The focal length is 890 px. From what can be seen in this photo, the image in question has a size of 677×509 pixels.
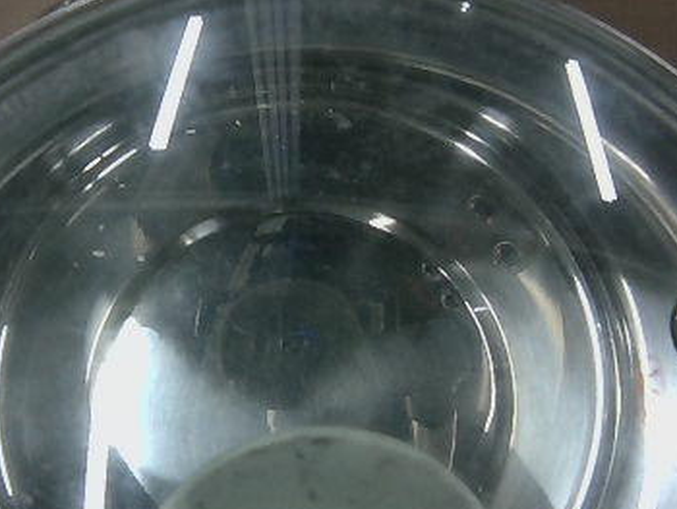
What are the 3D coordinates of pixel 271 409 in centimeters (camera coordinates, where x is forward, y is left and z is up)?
(23.8, 1.8, -4.1)

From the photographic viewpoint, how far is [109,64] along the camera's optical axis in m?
0.182

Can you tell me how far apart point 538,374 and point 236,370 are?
0.079m

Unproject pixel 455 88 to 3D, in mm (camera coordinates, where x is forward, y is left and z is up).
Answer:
(195, -25, 36)

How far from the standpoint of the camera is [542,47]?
0.594 ft

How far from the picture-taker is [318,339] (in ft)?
0.780

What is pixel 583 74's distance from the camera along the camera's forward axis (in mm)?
183

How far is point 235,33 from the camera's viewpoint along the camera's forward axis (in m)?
0.186

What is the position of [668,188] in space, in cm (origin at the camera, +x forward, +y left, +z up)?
(19.3, -7.0, 1.4)

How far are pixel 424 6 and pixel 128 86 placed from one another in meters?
0.064

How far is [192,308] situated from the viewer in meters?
0.229

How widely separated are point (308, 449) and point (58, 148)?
0.088 meters

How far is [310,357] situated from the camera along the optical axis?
0.783 feet

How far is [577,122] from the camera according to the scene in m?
0.191

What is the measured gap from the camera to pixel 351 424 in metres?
0.243

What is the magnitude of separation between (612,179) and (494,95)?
3.2cm
